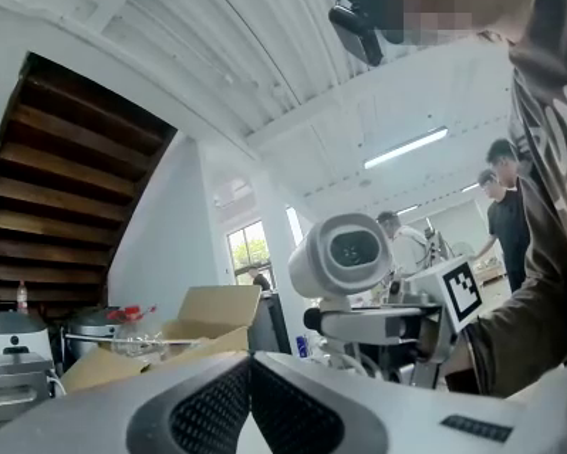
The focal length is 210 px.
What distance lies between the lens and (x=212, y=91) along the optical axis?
1.58 metres

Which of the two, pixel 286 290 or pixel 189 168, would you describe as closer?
pixel 189 168

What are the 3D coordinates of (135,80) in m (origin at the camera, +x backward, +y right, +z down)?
(-1.045, -0.893, -0.979)

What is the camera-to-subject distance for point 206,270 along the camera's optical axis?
139.0 cm

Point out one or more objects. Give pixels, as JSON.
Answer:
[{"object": "dryer", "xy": [344, 254]}]

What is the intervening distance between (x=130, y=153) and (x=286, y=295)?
1.95 m

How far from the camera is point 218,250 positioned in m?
1.44

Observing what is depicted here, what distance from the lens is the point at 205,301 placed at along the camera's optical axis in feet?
4.04

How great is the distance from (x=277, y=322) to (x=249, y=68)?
2.26 meters

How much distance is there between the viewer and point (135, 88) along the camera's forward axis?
3.575 ft

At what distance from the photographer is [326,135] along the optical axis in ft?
8.21

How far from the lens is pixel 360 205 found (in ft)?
16.35

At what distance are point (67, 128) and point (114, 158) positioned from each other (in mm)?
431

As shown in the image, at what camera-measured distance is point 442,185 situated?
497.0 centimetres

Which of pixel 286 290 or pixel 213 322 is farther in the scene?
pixel 286 290

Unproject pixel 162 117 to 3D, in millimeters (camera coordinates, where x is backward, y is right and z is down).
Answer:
(-1375, -870, -855)

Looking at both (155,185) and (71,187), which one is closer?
(71,187)

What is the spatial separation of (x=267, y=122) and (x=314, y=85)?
584 mm
